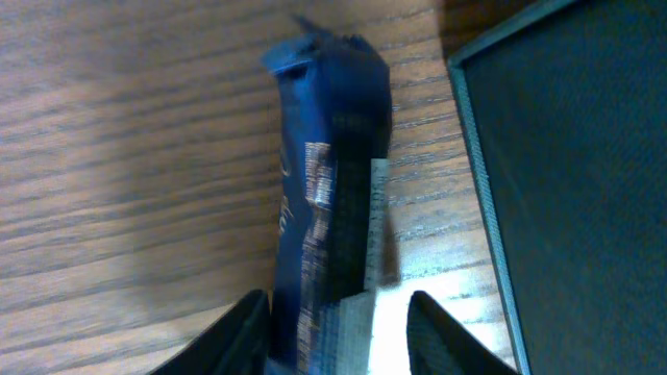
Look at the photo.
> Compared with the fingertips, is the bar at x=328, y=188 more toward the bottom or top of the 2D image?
top
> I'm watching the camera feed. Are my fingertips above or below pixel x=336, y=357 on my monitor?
above
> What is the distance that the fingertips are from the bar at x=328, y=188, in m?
approximately 0.043 m
